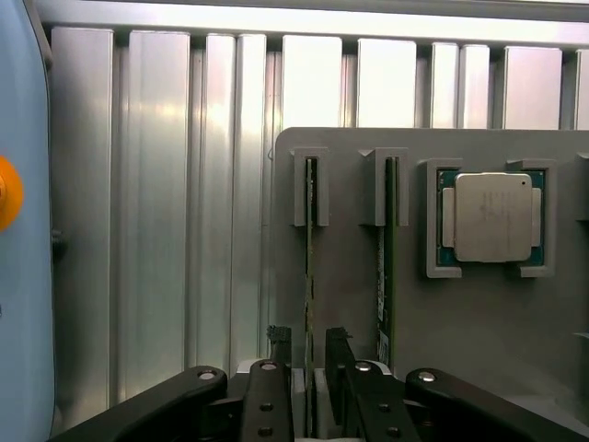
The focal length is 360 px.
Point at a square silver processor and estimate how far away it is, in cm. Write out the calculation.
Location: (491, 202)
Opposite edges: (493, 173), (493, 261)
Apparent span = 261 - 173 = 88 px
Actual span ~ 4.3 cm
Depth = focal length * actual span / apparent span = 360 * 4.3 / 88 = 17.6 cm
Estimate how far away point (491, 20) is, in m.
0.19
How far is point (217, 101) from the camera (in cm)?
19.0
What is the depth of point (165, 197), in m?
0.19
